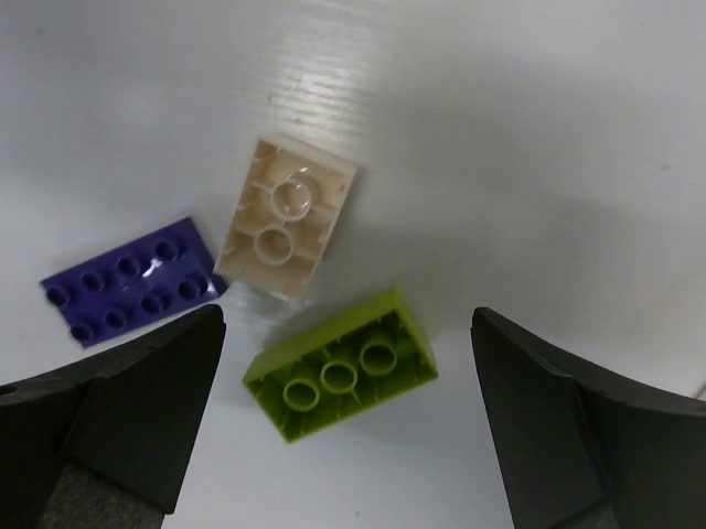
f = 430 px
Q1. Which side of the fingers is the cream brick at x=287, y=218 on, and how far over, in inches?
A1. left 0.7 inches

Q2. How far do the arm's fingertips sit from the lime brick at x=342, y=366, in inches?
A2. about 0.9 inches

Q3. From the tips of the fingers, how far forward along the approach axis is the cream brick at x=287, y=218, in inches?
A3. about 0.7 inches

